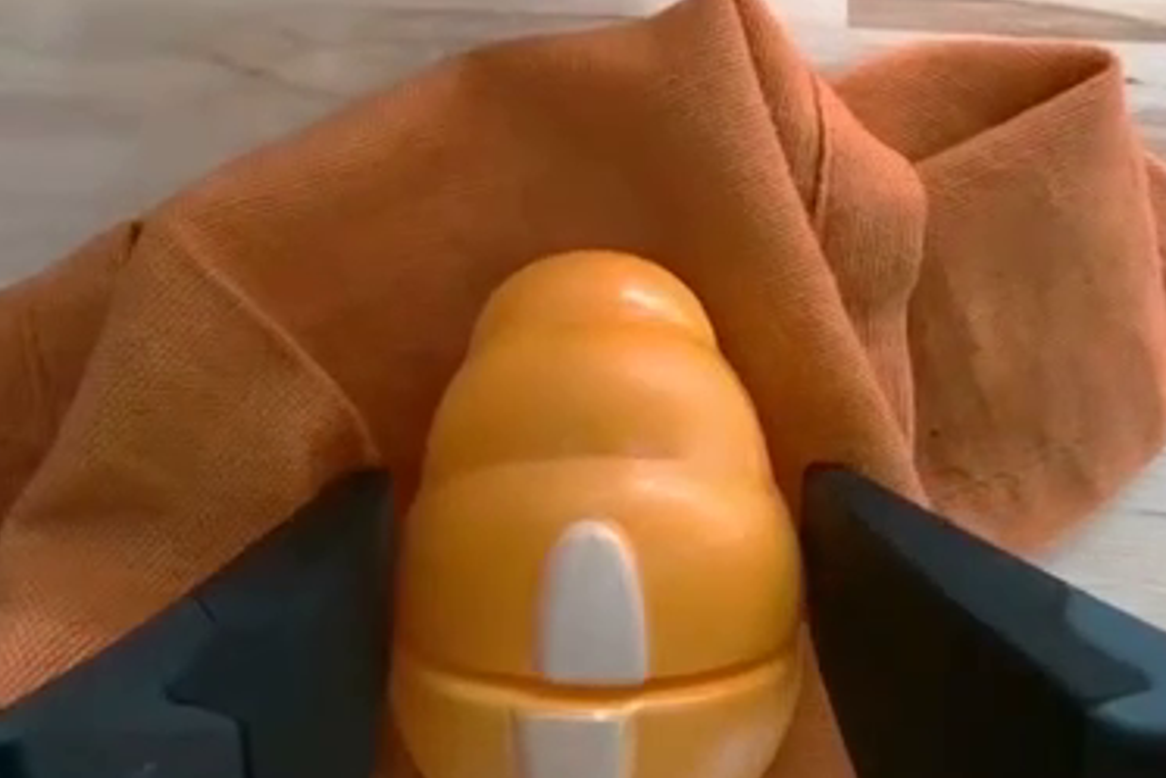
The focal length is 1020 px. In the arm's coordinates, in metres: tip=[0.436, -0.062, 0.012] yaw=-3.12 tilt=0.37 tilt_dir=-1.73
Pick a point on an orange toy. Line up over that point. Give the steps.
Orange toy: pixel (595, 667)
Going straight down, the gripper lands at: (614, 506)
Offset right in the picture: about -0.005 m
Offset up in the picture: about -0.011 m
Picture right, in the arm's axes = (cos(yaw), sin(yaw)) = (cos(-3.12), sin(-3.12)) = (-1.000, -0.022)
Picture up, in the arm's axes = (-sin(yaw), cos(yaw)) = (0.022, -1.000)
Move = offset right * picture right + offset up * picture up = -0.005 * (-1.000, -0.022) + (-0.011) * (0.022, -1.000) = (0.005, 0.011) m
Goal = tip + move = (0.436, -0.062) + (0.005, 0.011) = (0.441, -0.051) m
Length of the move = sqrt(0.005^2 + 0.011^2) = 0.012 m
Lined up already (within 0.02 m)? 0.012 < 0.02, so yes
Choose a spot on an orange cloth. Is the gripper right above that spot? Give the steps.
Orange cloth: pixel (970, 276)
Going straight down, the gripper lands at: (614, 506)
Offset right in the picture: about 0.045 m
Offset up in the picture: about 0.025 m
Picture right, in the arm's axes = (cos(yaw), sin(yaw)) = (cos(-3.12), sin(-3.12)) = (-1.000, -0.022)
Picture up, in the arm's axes = (-sin(yaw), cos(yaw)) = (0.022, -1.000)
Move = offset right * picture right + offset up * picture up = 0.045 * (-1.000, -0.022) + 0.025 * (0.022, -1.000) = (-0.044, -0.026) m
Goal = tip + move = (0.436, -0.062) + (-0.044, -0.026) = (0.392, -0.088) m
Length of the move = sqrt((-0.044)^2 + (-0.026)^2) = 0.051 m
Lined up (within 0.02 m)? 0.051 >= 0.02, so no
